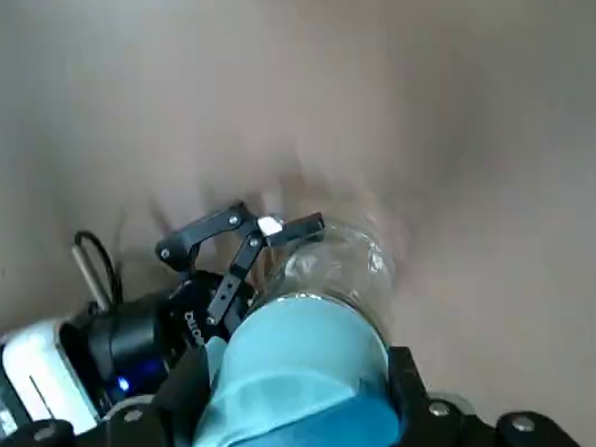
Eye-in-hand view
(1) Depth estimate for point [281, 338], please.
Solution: That's 13.7 cm.
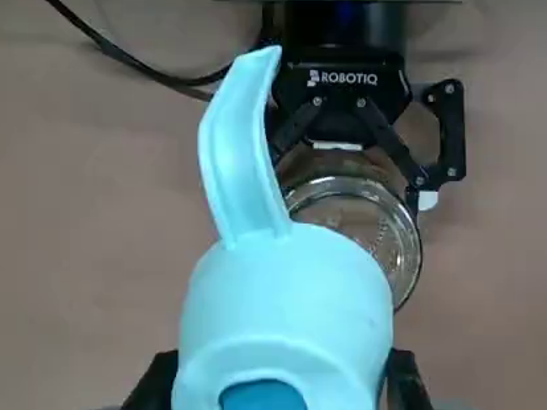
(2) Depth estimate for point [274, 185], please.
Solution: That's 14.7 cm.
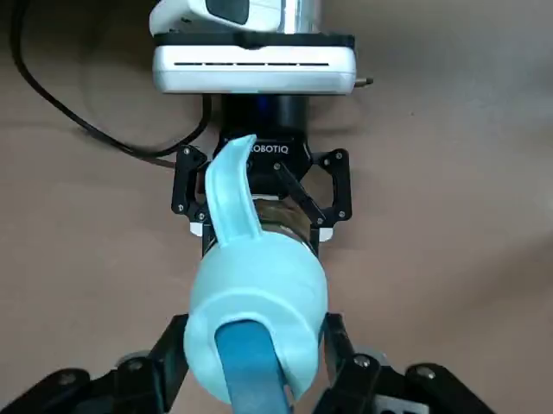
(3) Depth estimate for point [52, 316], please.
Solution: That's 31.8 cm.
